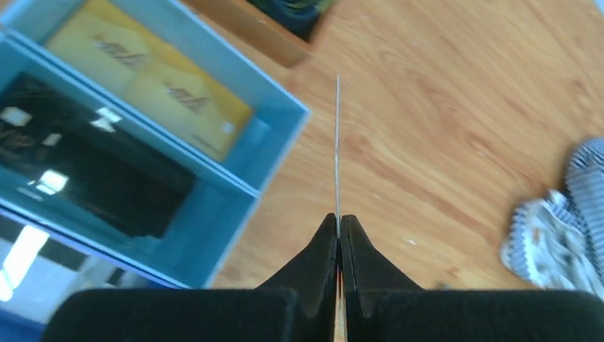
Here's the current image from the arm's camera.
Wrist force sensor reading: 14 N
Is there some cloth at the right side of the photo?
Yes, there is some cloth on the right.
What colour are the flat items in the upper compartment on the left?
They are yellow.
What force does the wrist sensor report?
14 N
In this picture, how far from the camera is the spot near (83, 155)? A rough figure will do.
0.28 m
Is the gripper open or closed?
The gripper looks closed.
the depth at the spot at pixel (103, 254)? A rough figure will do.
0.24 m
